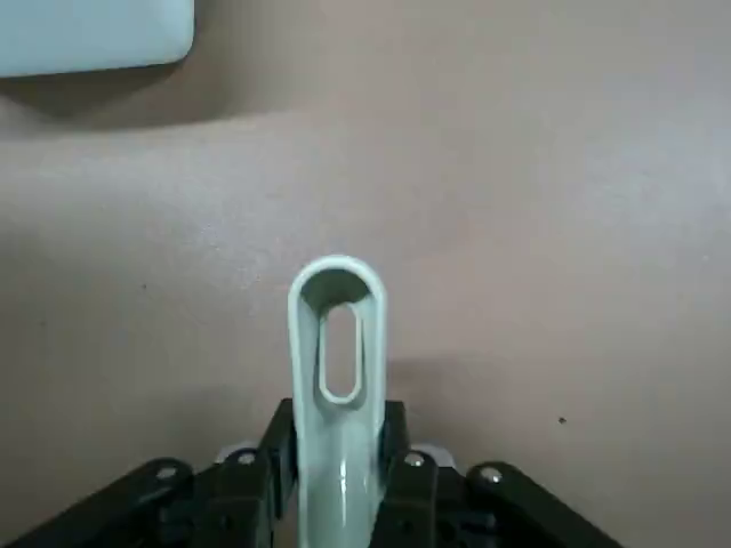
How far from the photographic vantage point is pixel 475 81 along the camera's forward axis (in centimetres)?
25.9

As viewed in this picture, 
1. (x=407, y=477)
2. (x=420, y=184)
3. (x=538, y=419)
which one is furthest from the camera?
(x=420, y=184)

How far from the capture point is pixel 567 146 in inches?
9.85

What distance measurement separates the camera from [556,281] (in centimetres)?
23.6

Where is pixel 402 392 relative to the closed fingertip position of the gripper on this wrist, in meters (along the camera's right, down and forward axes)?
(0.026, 0.007, 0.072)

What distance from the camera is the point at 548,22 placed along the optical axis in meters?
0.265

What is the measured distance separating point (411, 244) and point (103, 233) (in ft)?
0.566

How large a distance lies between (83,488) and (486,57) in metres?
0.322

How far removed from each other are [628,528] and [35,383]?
310mm

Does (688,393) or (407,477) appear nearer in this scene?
(407,477)

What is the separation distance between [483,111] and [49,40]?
23.7cm

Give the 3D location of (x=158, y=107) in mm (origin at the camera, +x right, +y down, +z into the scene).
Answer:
(-124, -102, 260)

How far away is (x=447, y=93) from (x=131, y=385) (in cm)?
23.8

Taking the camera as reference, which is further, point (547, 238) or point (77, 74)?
point (77, 74)

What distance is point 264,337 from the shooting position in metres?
0.234

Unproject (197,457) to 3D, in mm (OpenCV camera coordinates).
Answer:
(-86, 90, 223)

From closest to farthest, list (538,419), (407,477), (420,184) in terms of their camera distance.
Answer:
(407,477) → (538,419) → (420,184)

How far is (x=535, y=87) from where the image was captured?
0.258m

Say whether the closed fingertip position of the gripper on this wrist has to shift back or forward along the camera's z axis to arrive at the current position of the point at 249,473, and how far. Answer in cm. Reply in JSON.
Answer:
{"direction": "back", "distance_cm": 5.2}

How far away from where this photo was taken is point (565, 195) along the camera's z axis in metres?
0.245

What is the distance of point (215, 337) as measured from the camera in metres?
0.235

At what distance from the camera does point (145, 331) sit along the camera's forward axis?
9.29 inches

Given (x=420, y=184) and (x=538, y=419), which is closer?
(x=538, y=419)

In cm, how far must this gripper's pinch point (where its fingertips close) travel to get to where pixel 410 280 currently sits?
10.1

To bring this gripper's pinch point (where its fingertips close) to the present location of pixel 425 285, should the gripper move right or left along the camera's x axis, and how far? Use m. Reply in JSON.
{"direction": "right", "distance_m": 0.039}

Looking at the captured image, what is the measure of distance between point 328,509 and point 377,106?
0.211 meters

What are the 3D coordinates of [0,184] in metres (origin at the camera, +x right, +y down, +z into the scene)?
(-0.212, -0.055, 0.253)
